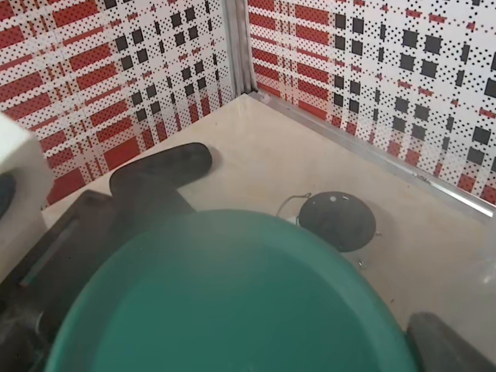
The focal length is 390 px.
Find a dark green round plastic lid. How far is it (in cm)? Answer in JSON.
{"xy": [230, 363], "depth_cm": 7.7}
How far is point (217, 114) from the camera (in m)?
0.755
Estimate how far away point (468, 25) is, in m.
0.462
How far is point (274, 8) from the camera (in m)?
0.696
